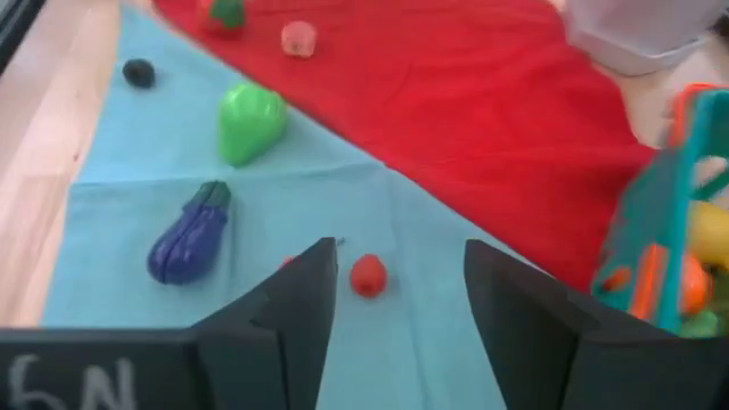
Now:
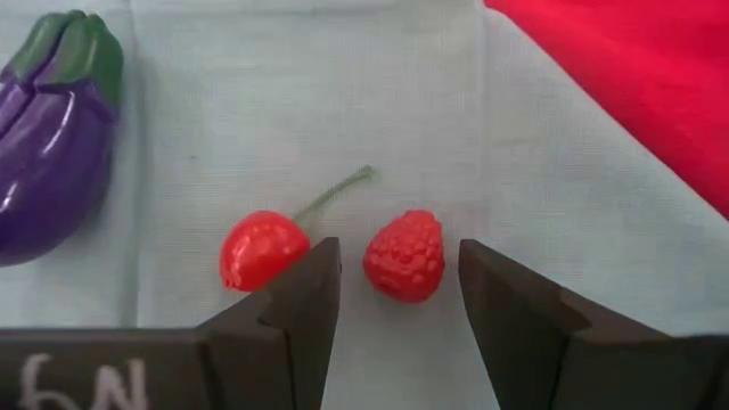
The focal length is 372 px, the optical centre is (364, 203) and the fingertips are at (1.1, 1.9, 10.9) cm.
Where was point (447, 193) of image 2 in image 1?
[380, 247]
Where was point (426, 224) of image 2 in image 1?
[374, 260]
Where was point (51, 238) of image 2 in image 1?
[194, 276]
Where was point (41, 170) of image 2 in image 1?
[196, 242]
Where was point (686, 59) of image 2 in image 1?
[485, 184]
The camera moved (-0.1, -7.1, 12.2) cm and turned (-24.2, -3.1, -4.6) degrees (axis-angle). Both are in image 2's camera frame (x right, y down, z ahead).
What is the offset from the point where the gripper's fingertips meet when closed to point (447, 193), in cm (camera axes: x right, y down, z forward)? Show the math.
Match in image 1: (380, 247)
Lens distortion: small
Corrected for the turn = (380, 247) rotated by (24.2, 3.1, 4.6) degrees = (404, 88)
Shift in y = 88 − 193 = -105 px
Pixels from centre = 88 − 203 = -115 px
Depth = (focal length × move down − pixels from centre × move ahead) / shift = (372 × (-7.1) − (-115) × 12.2) / (-105) = (-2641.2 − (-1403)) / (-105) = -1238.2 / (-105) = 11.8 cm
Right of the camera = (x − centre x) × depth / focal length = (447 − 364) × 11.8 / 372 = 2.6 cm
Down from the camera = (y − centre y) × depth / focal length = (193 − 203) × 11.8 / 372 = -0.3 cm
From the fingertips = (right, down, depth) − fingertips = (2.6, -0.3, 11.8) − (1.1, 1.9, 10.9) = (1.5, -2.2, 0.9) cm
Between the fingers? no
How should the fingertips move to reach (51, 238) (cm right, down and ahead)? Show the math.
Match in image 1: (194, 276)
Lens distortion: small
Corrected for the turn = (194, 276) rotated by (24.2, 3.1, 4.6) degrees = (217, 104)
Shift in x = 217 − 51 = 166 px
Pixels from centre = 217 − 364 = -147 px
Depth = (focal length × move right − pixels from centre × move ahead) / shift = (372 × (-0.1) − (-147) × 12.2) / 166 = (-37.2 − (-1793.4)) / 166 = 1756.2 / 166 = 10.6 cm
Right of the camera ≈ -9.1 cm
Down from the camera ≈ 1.0 cm
From the fingertips = (right, down, depth) − fingertips = (-9.1, 1.0, 10.6) − (1.1, 1.9, 10.9) = (-10.2, -0.9, -0.3) cm
Between the fingers? no
